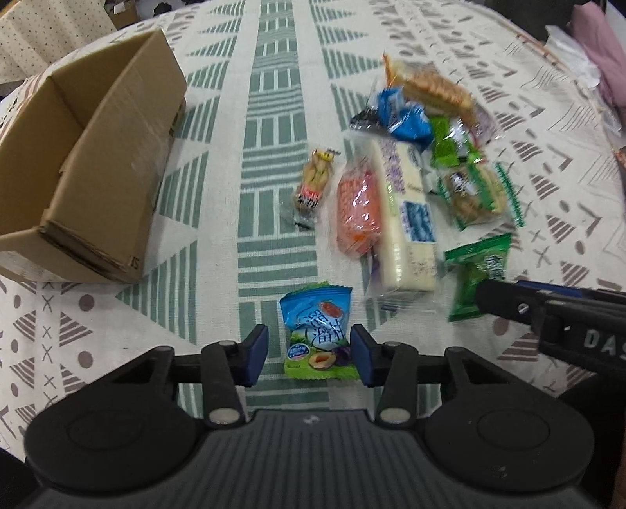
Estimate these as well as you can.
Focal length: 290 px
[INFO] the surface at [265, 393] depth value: 17.3 cm
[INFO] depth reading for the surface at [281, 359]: 18.0 cm
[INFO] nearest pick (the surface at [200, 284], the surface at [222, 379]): the surface at [222, 379]
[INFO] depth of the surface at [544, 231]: 20.3 cm
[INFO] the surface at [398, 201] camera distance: 18.1 cm
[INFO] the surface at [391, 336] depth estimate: 18.3 cm
